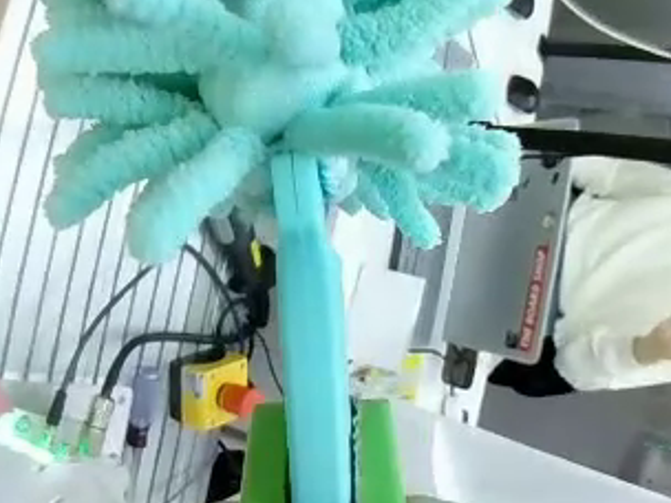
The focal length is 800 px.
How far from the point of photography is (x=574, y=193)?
1791 mm

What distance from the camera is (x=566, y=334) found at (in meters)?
1.731

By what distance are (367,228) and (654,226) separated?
3.098ft

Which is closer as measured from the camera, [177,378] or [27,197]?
[27,197]

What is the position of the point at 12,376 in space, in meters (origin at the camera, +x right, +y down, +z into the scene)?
(-0.303, 0.119, 0.705)

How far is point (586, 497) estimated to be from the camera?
653 mm

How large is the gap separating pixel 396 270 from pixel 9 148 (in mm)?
517

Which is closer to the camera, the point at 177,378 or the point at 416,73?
the point at 416,73

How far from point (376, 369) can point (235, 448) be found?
0.208m

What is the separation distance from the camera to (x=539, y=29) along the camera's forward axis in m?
1.395

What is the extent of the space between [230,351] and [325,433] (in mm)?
836

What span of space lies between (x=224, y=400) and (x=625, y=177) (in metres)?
1.205

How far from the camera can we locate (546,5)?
1.420 metres

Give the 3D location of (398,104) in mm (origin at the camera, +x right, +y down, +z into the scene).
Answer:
(11, -25, 134)

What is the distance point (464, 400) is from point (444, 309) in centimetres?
17.4

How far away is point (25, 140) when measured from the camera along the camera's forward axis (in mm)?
692

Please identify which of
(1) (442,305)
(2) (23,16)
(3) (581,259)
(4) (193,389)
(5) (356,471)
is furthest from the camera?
(3) (581,259)

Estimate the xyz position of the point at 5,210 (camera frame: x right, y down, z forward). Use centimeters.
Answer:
(-29.9, -3.7, 68.4)

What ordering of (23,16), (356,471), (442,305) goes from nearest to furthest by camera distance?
(356,471)
(23,16)
(442,305)

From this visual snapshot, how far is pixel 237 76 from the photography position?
0.130 metres

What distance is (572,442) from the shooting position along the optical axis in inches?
99.78

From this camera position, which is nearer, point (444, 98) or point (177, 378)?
point (444, 98)

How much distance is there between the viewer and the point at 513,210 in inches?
44.35
